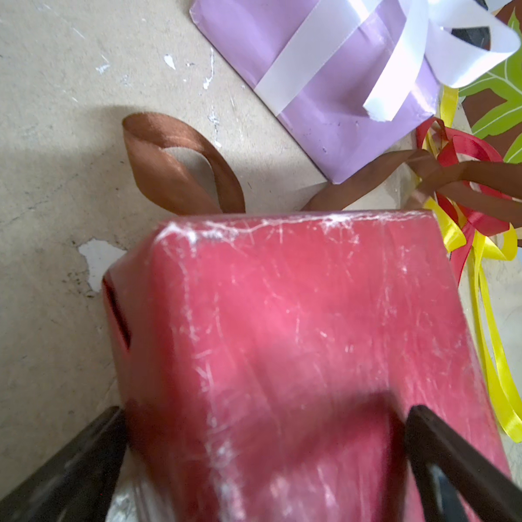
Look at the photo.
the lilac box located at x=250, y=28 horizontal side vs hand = Left.
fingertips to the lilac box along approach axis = 13.7cm.
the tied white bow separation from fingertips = 18.5cm.
